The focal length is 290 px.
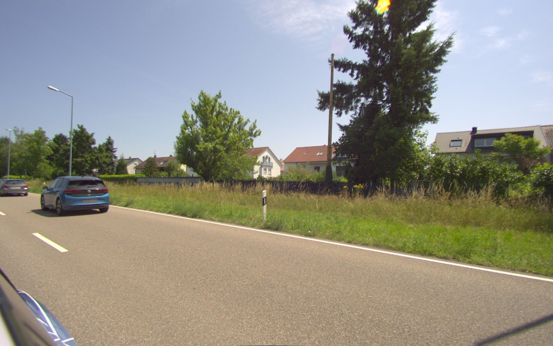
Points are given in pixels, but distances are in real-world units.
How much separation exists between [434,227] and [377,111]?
13.0m

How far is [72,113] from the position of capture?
79.8 ft

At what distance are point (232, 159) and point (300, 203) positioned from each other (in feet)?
51.8

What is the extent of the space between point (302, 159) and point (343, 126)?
35508mm

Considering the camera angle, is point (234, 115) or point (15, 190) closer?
point (15, 190)

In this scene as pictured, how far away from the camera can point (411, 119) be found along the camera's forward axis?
61.0 feet

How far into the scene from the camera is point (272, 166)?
7030 centimetres

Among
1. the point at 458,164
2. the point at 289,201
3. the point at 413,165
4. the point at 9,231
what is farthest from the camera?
the point at 413,165

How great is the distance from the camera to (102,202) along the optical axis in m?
10.8

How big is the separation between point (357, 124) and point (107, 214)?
16.4 metres

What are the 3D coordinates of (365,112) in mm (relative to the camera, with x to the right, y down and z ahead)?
(7721, -4806, 23816)

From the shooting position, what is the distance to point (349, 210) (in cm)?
1109

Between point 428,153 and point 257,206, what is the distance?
11.9 metres

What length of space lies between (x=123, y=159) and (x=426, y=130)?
52.1m

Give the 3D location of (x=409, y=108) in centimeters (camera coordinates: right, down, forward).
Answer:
(858, -384, 1792)

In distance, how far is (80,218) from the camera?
1053 centimetres

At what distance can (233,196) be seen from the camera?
53.8ft

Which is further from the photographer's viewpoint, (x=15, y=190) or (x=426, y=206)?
(x=15, y=190)

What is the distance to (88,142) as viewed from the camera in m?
47.4

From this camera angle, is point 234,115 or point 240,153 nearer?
point 234,115

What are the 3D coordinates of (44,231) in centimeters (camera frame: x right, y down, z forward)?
(-640, 162, 809)

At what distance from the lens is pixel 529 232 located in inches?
287

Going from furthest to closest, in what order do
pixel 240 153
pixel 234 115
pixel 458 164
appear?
pixel 240 153 → pixel 234 115 → pixel 458 164
